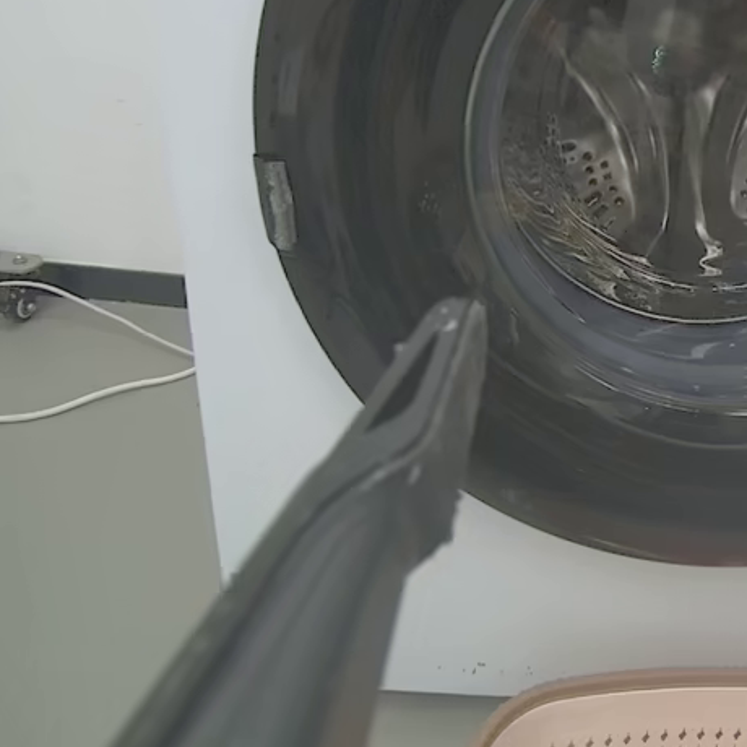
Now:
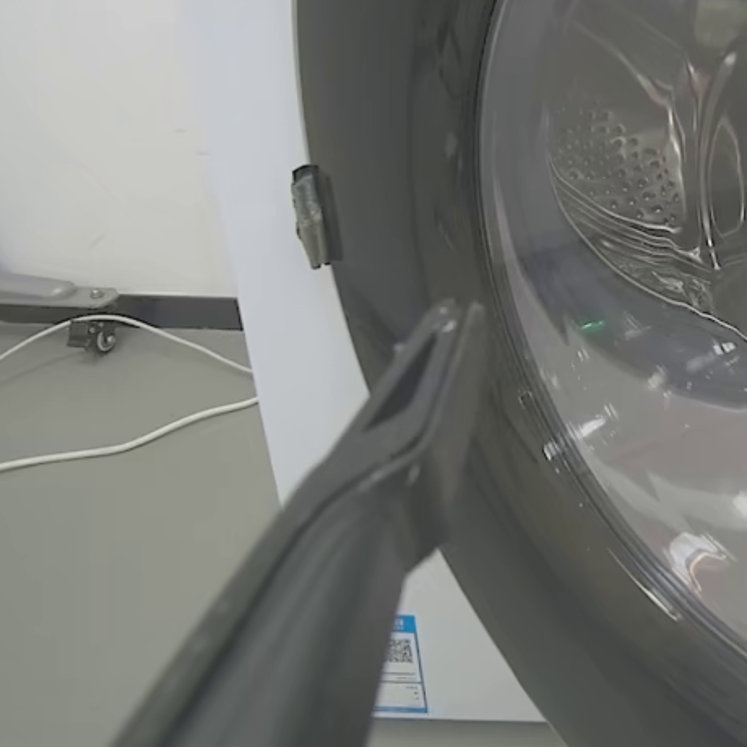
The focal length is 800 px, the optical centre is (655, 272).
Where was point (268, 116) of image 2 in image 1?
[228, 105]
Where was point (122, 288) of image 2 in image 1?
[47, 255]
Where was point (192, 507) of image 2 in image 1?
[108, 477]
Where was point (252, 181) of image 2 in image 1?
[208, 162]
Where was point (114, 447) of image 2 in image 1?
[29, 414]
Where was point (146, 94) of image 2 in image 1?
[89, 62]
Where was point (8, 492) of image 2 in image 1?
out of view
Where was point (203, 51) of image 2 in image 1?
[172, 29]
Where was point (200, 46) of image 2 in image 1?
[169, 24]
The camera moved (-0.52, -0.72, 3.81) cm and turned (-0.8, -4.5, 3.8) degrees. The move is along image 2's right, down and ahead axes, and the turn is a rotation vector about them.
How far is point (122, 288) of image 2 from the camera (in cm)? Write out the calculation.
Same point in image 1: (47, 255)
Lens distortion: too large to triangulate
Estimated depth ≈ 108.4 cm
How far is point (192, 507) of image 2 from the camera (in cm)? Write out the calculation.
Same point in image 1: (108, 477)
Lens distortion: too large to triangulate
Estimated depth ≈ 81.9 cm
